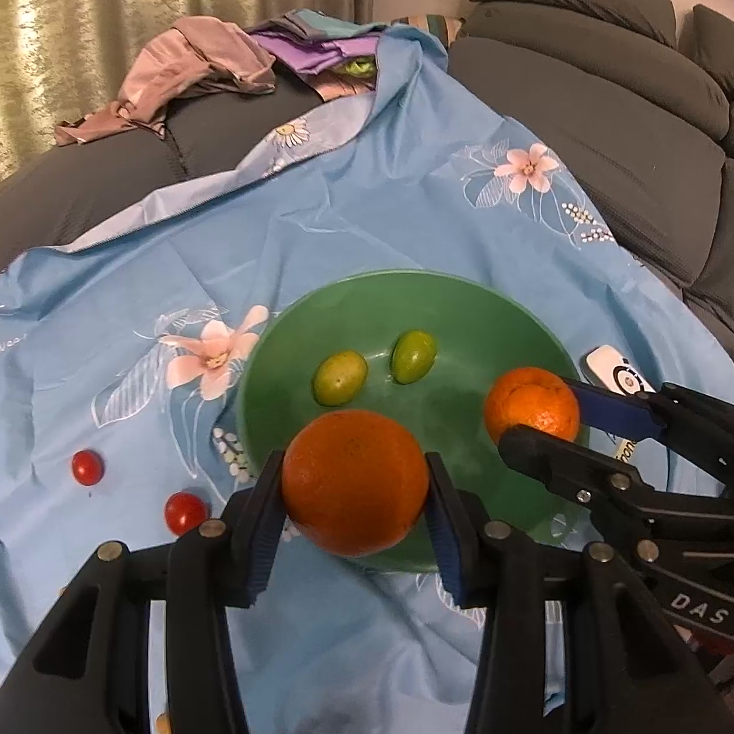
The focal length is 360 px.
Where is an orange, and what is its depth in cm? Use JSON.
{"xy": [353, 472], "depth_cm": 9.1}
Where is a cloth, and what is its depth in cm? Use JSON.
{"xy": [217, 241], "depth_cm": 41.0}
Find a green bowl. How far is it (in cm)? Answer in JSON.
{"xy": [486, 336], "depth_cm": 26.1}
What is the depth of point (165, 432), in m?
0.253
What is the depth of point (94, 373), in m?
0.284
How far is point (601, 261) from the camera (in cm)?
39.5
